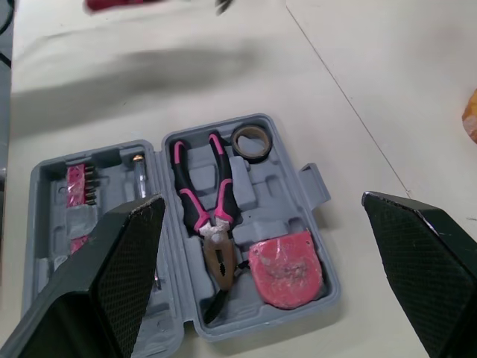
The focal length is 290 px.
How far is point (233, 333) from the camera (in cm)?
22.1
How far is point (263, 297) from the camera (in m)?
0.23
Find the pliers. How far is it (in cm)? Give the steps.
Pixel: (219, 253)
Edges: (183, 219), (238, 207)
Size in pixels = √((238 - 183)² + (219 - 207)²) = 56 px
Actual size ≈ 5.1 cm
Depth = focal length × actual size / size in pixels = 290 × 5.1 / 56 = 26.4 cm
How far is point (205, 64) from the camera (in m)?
0.38
